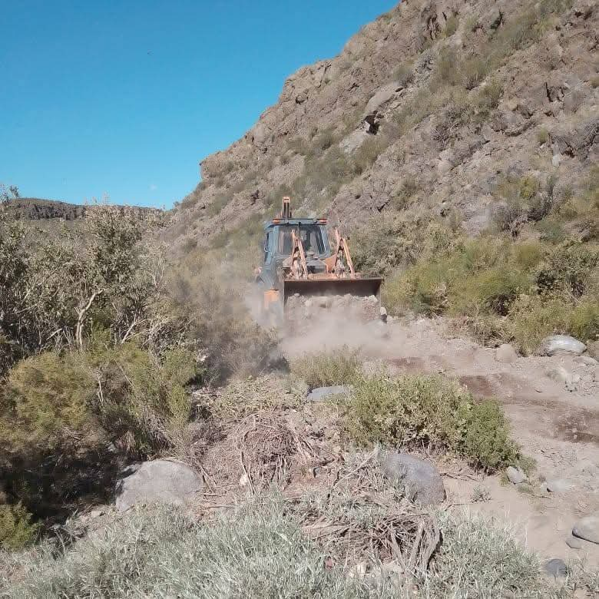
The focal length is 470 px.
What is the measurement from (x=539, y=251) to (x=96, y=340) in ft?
28.5

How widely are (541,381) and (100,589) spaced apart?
5.96 metres

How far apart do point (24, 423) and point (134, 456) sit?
1.24 m

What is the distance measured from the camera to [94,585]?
2.76m

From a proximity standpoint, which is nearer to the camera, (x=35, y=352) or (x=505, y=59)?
(x=35, y=352)

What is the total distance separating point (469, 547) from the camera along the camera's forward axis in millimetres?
2891

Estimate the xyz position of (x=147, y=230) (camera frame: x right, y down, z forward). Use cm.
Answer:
(-202, -92, 632)

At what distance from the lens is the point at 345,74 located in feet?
96.7

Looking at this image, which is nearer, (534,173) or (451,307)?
(451,307)

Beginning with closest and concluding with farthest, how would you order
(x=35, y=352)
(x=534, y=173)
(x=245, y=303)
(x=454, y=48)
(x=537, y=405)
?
(x=35, y=352) < (x=537, y=405) < (x=245, y=303) < (x=534, y=173) < (x=454, y=48)

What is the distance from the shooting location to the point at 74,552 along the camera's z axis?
3.10 m

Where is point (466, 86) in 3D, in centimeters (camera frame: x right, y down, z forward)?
(626, -799, 1778)

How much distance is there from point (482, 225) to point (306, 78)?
26.0m

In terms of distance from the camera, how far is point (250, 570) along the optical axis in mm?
2445

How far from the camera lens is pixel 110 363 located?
502 centimetres

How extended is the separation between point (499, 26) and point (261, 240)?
12.8 meters

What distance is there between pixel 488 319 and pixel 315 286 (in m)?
3.21

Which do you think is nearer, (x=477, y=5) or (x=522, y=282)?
(x=522, y=282)

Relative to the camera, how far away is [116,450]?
4.92 m

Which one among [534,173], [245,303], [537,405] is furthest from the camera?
[534,173]

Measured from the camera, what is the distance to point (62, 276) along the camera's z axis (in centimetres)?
555

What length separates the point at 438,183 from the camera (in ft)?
51.1

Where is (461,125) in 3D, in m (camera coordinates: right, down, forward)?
(5.60, -6.00, 16.36)
